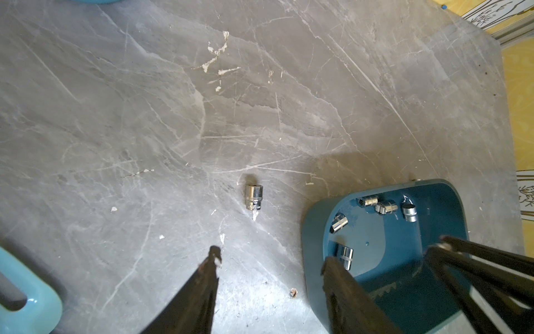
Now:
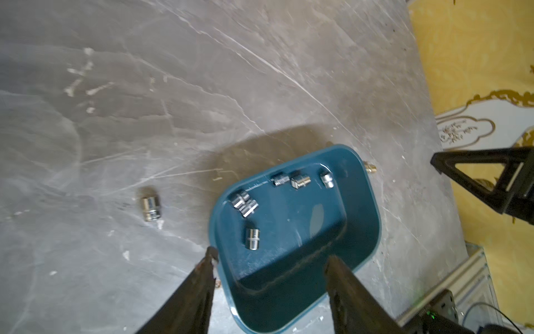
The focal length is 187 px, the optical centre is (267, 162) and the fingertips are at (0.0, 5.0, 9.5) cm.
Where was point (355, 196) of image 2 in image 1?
[433, 238]
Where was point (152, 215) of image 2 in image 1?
[254, 204]
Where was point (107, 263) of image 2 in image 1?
[206, 241]
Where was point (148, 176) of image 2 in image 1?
[252, 164]
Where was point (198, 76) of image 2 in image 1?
[308, 78]
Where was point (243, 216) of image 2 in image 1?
[333, 230]
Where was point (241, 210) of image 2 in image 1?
[334, 224]
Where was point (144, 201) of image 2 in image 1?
[250, 189]
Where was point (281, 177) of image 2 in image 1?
[370, 199]
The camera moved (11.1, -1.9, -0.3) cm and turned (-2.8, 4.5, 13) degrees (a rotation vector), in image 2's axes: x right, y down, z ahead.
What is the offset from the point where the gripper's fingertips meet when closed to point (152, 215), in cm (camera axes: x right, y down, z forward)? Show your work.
In image 1: (254, 204)
Lens distortion: small
With the camera's turn undone = (254, 204) rotated by (2.8, -4.5, -13) degrees = (248, 198)
Parallax in x = 248 - 152 = 96 px
Pixels from centre = 248 - 267 = -19 px
Depth = (focal length * move right - pixels from centre * move ahead) / parallax = (187 * 11.1 - (-19) * (-0.3)) / 96 = (2075.7 - 5.7) / 96 = 2070 / 96 = 21.6 cm
Right of the camera ≈ -13.3 cm
Down from the camera ≈ 5.7 cm
Offset = (right, down, depth) - fingertips = (-13.3, 5.7, 21.6) - (0.0, 5.0, 9.5) = (-13.3, 0.7, 12.1) cm
Between the fingers? no
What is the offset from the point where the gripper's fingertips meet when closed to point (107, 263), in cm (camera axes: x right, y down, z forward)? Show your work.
In image 1: (206, 241)
Lens distortion: small
With the camera's turn undone = (206, 241) rotated by (2.8, -4.5, -13) degrees = (210, 246)
Parallax in x = 210 - 107 = 103 px
Pixels from centre = 210 - 267 = -57 px
Depth = (focal length * move right - pixels from centre * move ahead) / parallax = (187 * 11.1 - (-57) * (-0.3)) / 103 = (2075.7 - 17.1) / 103 = 2058.6 / 103 = 20.0 cm
Right of the camera ≈ -17.2 cm
Down from the camera ≈ 10.2 cm
Offset = (right, down, depth) - fingertips = (-17.2, 10.2, 20.0) - (0.0, 5.0, 9.5) = (-17.2, 5.2, 10.5) cm
Between the fingers? no
